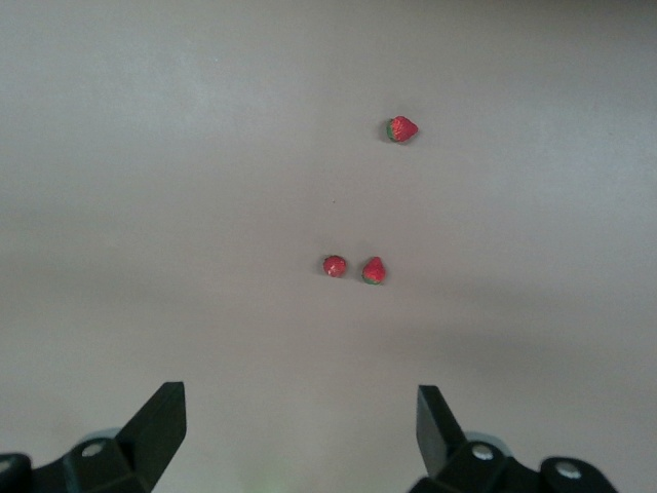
Estimate the camera's range to pixel (518, 408). [cm] Reply in plain English. -> The estimated depth of pixel (518, 408) from the camera is 61 cm.
Measure how far pixel (105, 119) and pixel (518, 408) are from each other. [cm] Reply in plain English. -> The 3D distance between pixel (105, 119) and pixel (518, 408) comes to 74 cm.
From this vantage point, how far off is pixel (39, 393)? [cm] Reply in plain English. -> The distance from the camera to pixel (39, 393) is 63 cm.
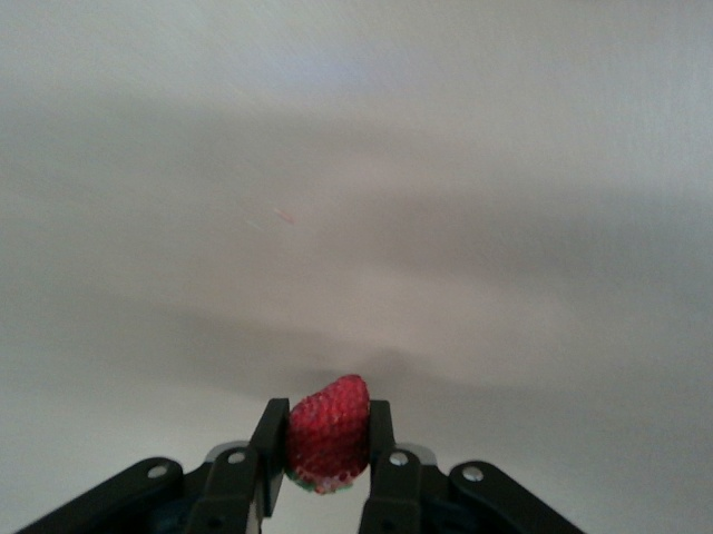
Estimate the camera's range to pixel (287, 508). [cm] Reply in plain English. -> The estimated depth of pixel (287, 508) from the camera is 21 cm.
Measure how far pixel (369, 189) and pixel (221, 82) are from each other. [cm] Reply in plain English. -> The 3D distance between pixel (369, 189) and pixel (221, 82) comes to 6 cm.
From this vantage point, how far off is pixel (221, 82)? [cm] Reply in plain English. -> The distance from the camera to pixel (221, 82) is 15 cm.
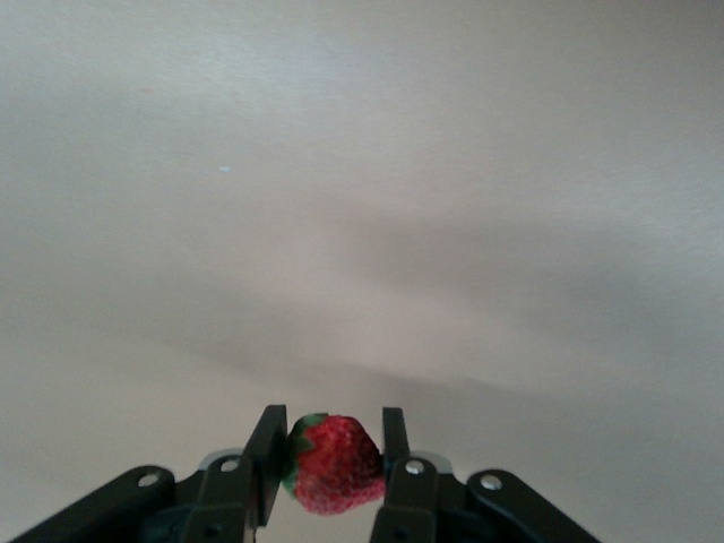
Estimate the camera's range to pixel (337, 83). [cm] Reply in plain English. -> The estimated depth of pixel (337, 83) from the camera is 19 cm.
Measure how far pixel (421, 511) and pixel (337, 83) are from each other. [cm] Reply in plain English. -> The 3D distance between pixel (421, 511) and pixel (337, 83) comes to 17 cm.
From this vantage point, how far off is pixel (42, 152)? [cm] Reply in plain English. -> The distance from the camera to pixel (42, 152) is 21 cm.
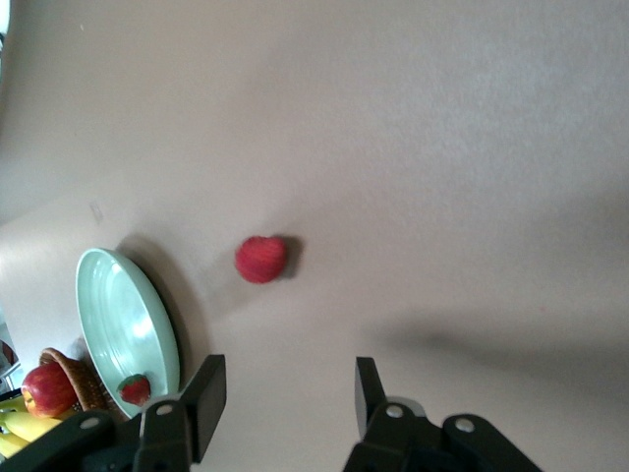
Estimate the camera's range to pixel (438, 438). [cm] Reply in plain English. -> The estimated depth of pixel (438, 438) from the camera is 11 cm.
Measure how far pixel (565, 92) and pixel (62, 164) are from each other. [cm] Reply in plain English. -> The 3D distance between pixel (565, 92) and pixel (62, 164) comes to 52 cm.
From this vantage point, how far off is pixel (352, 424)? [cm] Reply in plain English. -> The distance from the camera to pixel (352, 424) is 24 cm.
